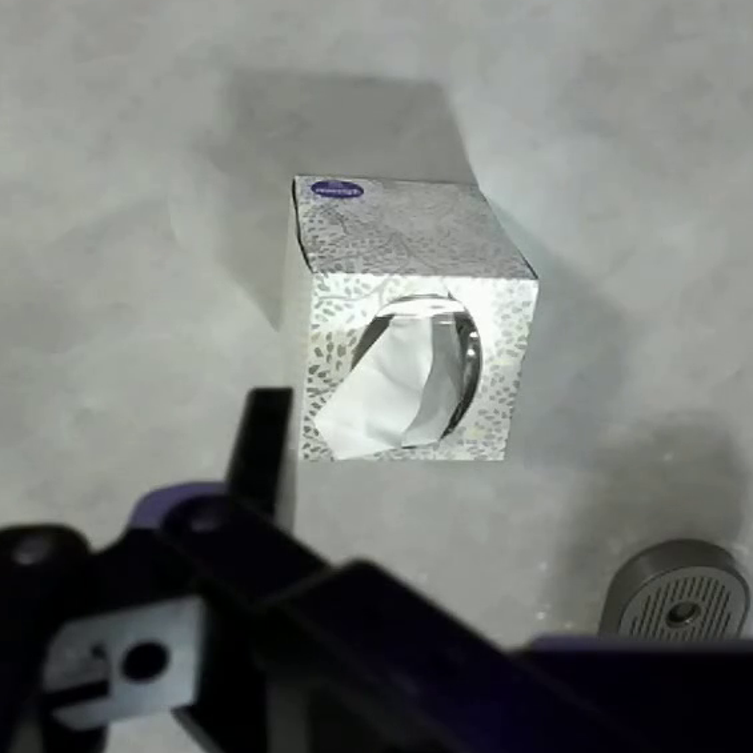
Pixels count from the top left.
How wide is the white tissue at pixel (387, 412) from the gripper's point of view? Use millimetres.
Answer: 80mm
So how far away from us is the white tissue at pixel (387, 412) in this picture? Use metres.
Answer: 0.466m
